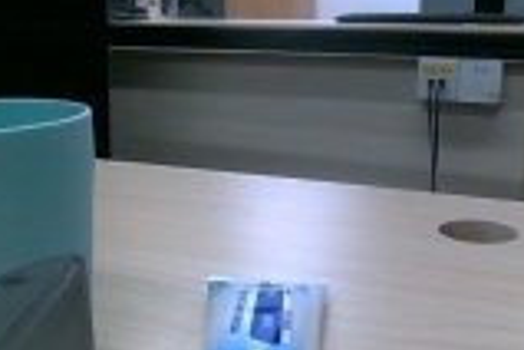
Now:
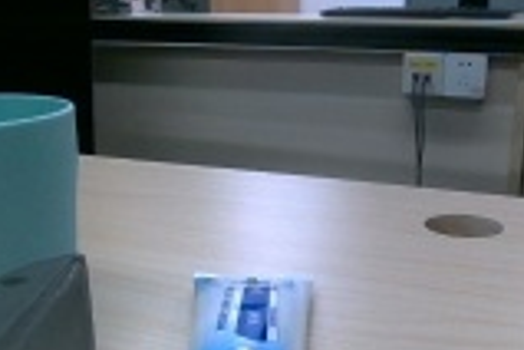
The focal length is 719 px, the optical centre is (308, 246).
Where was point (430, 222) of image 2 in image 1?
[443, 228]
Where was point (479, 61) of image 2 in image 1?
[495, 67]
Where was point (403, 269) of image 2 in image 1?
[417, 274]
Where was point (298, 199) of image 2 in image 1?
[312, 204]
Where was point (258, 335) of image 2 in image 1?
[272, 338]
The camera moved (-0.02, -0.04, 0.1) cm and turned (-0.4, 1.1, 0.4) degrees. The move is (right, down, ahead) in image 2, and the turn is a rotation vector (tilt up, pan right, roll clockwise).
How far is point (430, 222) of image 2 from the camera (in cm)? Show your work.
Match in image 1: (443, 228)
Lens distortion: small
With the camera's turn undone = (443, 228) rotated by (0.4, -1.1, -0.4) degrees = (429, 222)
Disparity in x = 429 − 430 = -1 px, too small to triangulate
Depth by eye ≈ 46.0 cm
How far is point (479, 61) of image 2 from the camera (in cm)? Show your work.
Match in image 1: (495, 67)
Lens distortion: small
With the camera's turn undone = (495, 67) rotated by (0.4, -1.1, -0.4) degrees = (479, 61)
Disparity in x = 479 − 479 = 0 px, too small to triangulate
Depth by eye ≈ 139.9 cm
